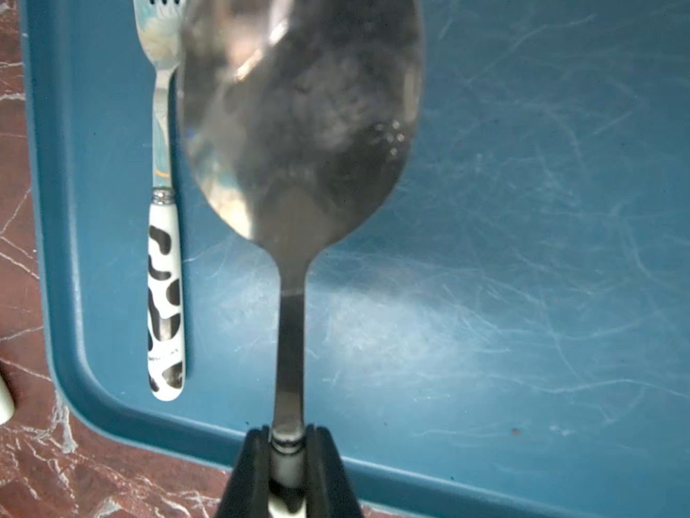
From this vantage point, how far off is the cow-print fork at 166,283 in metres? Number only. 0.131
Depth of the blue tray at 557,260 from the viewer in metres? Number only. 0.138
Report the depth value at the surface at 387,305. (in metres) Number only. 0.143
Estimate the distance from the camera to the surface at 162,228. (in metres) Number only. 0.125
Need to know how much deeper the surface at 186,252 is than the surface at 437,1. (in metres) Number only. 0.022
